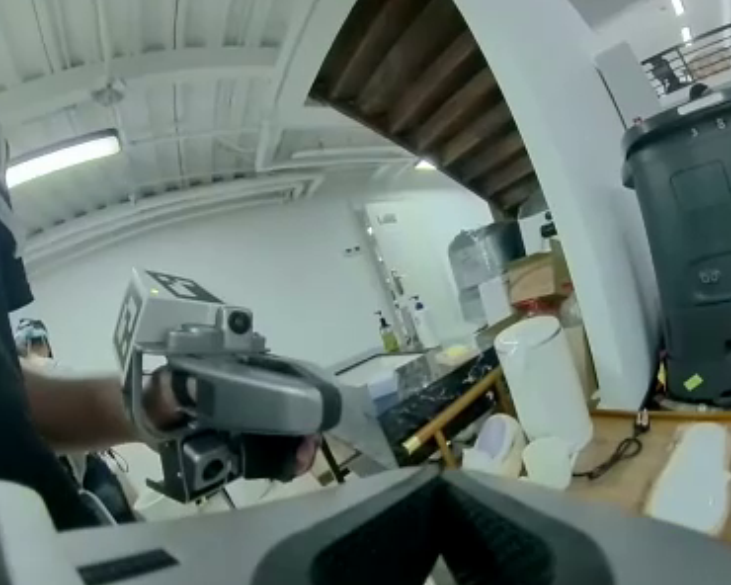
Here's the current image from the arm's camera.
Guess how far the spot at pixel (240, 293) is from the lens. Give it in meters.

3.09 metres

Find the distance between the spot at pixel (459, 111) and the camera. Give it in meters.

2.03 metres

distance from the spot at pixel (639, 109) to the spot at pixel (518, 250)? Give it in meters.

1.27 metres

